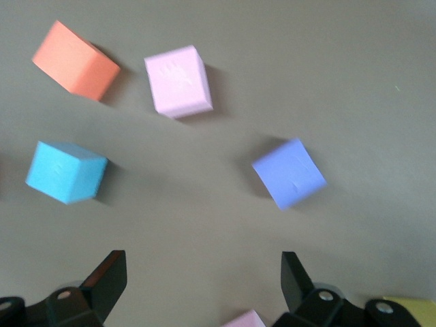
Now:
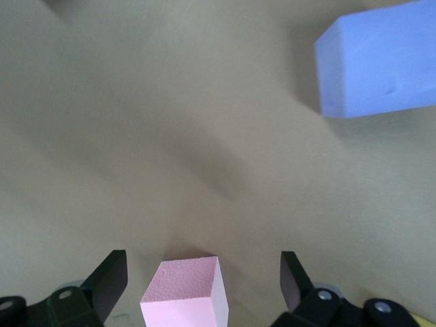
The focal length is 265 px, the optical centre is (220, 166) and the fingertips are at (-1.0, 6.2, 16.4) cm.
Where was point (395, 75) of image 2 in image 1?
[292, 180]
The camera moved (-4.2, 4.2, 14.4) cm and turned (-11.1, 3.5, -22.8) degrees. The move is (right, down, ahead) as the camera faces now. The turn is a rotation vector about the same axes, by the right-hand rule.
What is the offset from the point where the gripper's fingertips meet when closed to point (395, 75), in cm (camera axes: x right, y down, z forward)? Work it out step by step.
Match in image 1: (292, 180)
Lens distortion: small
With the camera's turn undone = (292, 180) rotated by (11.1, -3.5, 22.8) degrees = (274, 153)
Parallax in x = 274 - 395 = -121 px
Pixels from centre = 274 - 220 = 54 px
Depth = (focal length * move right - pixels from centre * move ahead) / parallax = (265 * (-4.2) - 54 * 14.4) / (-121) = (-1113 - 777.6) / (-121) = -1890.6 / (-121) = 15.6 cm
Right of the camera ≈ 10.5 cm
Down from the camera ≈ -5.4 cm
Offset = (right, down, depth) - fingertips = (10.5, -5.4, 15.6) - (-1.0, 6.2, 16.4) = (11.5, -11.6, -0.8) cm
Between the fingers? no
